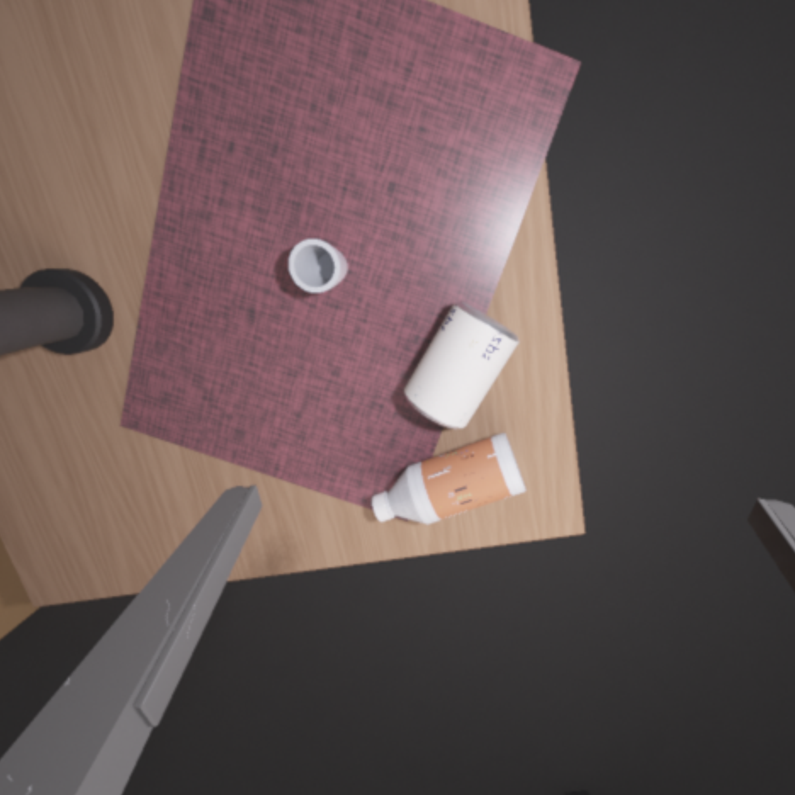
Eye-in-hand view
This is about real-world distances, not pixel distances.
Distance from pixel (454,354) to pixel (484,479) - 134 mm
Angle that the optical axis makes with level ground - 73°
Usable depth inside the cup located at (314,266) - 56 mm
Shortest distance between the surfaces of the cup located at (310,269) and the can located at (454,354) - 106 mm
